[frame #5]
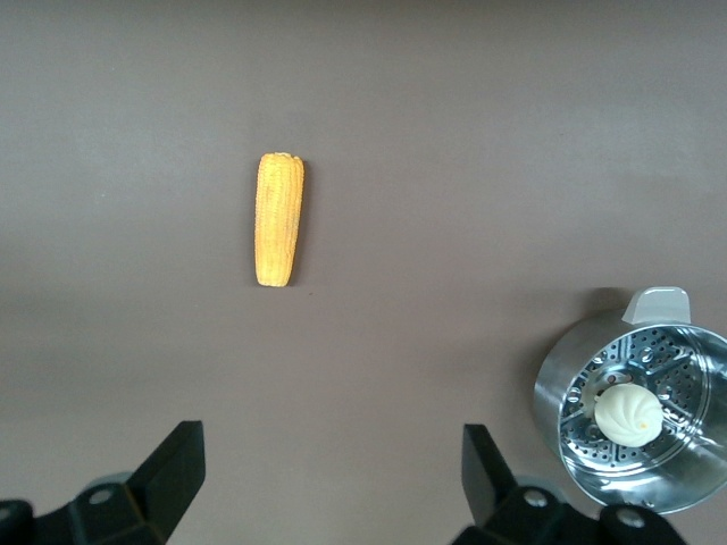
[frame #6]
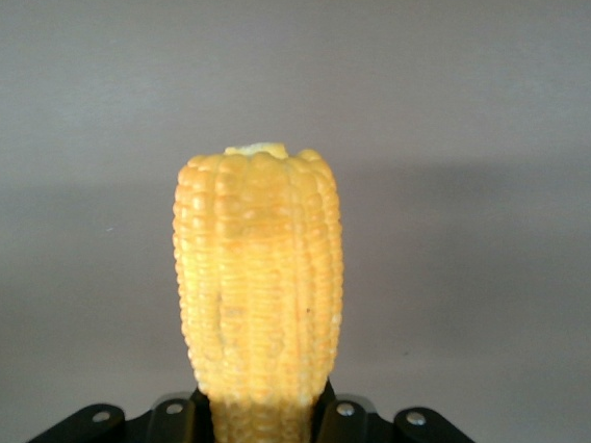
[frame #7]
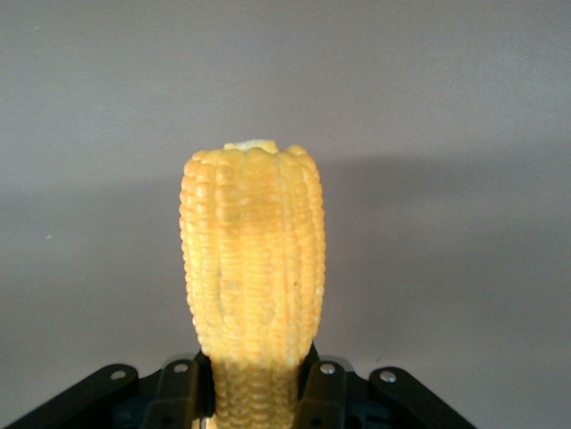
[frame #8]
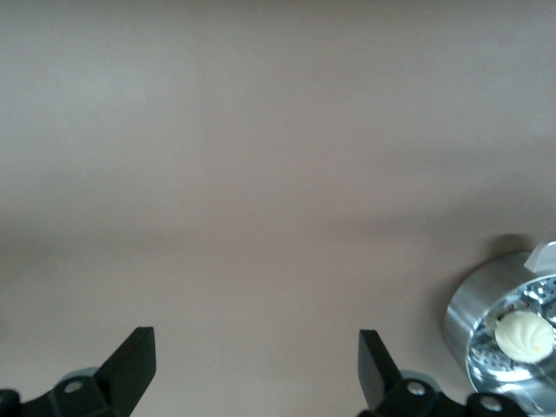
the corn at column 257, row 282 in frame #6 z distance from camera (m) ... 0.105
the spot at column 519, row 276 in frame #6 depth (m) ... 0.333
